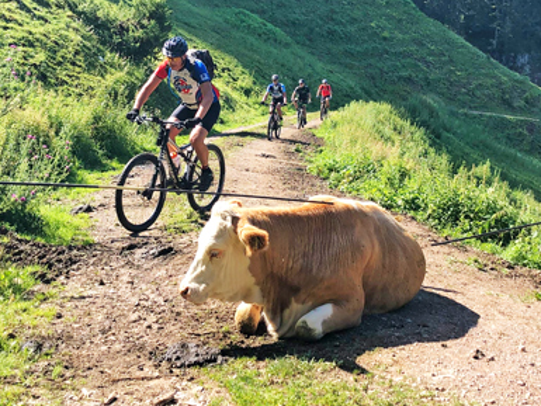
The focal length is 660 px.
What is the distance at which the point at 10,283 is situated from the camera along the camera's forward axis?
6403mm

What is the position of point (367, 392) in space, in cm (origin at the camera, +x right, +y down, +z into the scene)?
(68, 134, 464)

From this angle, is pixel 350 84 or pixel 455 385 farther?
pixel 350 84

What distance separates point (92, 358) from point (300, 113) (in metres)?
22.6

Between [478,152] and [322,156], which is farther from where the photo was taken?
[478,152]

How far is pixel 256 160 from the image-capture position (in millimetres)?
16299

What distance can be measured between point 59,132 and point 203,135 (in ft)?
19.7

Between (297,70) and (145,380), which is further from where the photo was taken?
(297,70)

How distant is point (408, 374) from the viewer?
495 cm

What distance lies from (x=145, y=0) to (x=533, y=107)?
1574 inches

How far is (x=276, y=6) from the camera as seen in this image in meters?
62.4

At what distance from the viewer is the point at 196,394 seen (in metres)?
4.61

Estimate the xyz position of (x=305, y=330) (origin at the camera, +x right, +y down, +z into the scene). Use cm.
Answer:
(30, 109, 562)

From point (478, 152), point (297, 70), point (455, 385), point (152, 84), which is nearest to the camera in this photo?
point (455, 385)

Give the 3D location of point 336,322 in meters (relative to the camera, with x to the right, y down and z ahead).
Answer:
(0.58, 1.05, 5.78)

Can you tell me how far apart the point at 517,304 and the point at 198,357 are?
4203 mm

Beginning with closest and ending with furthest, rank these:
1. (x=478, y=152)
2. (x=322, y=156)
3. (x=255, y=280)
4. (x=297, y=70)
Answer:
(x=255, y=280)
(x=322, y=156)
(x=478, y=152)
(x=297, y=70)

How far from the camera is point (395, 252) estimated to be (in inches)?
265

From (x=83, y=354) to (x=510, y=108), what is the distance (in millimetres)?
55858

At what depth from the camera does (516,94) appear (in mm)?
58024

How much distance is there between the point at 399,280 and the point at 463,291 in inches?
59.1

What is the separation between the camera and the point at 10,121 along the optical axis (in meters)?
11.7

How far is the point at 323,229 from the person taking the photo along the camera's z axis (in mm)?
6145
